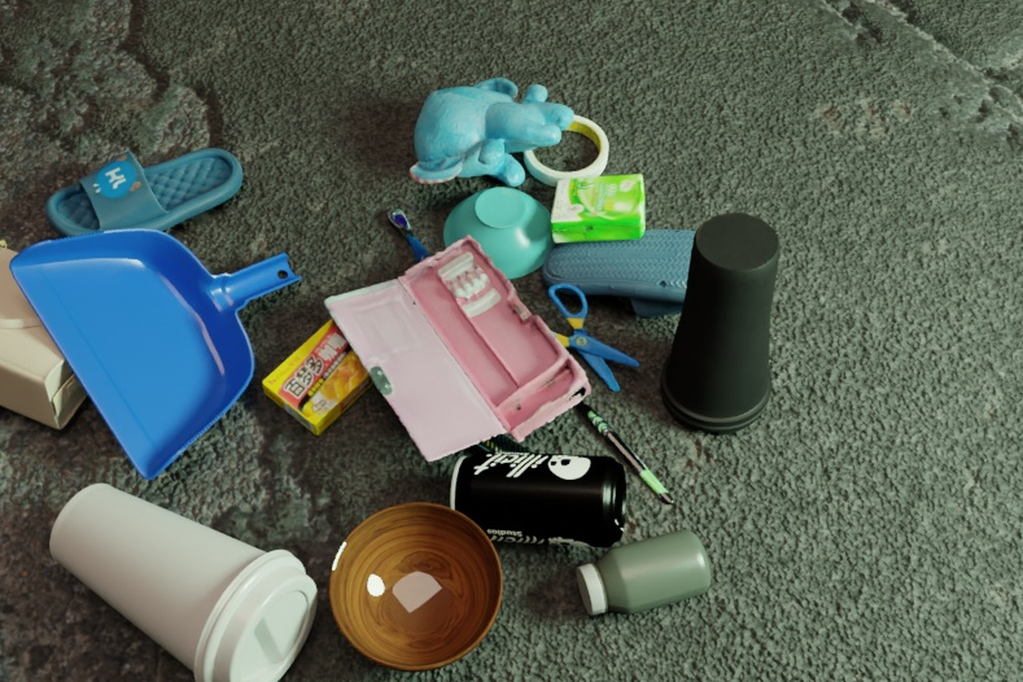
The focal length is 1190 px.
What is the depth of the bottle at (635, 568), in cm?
104.4
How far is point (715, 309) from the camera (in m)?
1.04
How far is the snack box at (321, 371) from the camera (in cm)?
118.8
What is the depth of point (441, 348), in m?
1.12
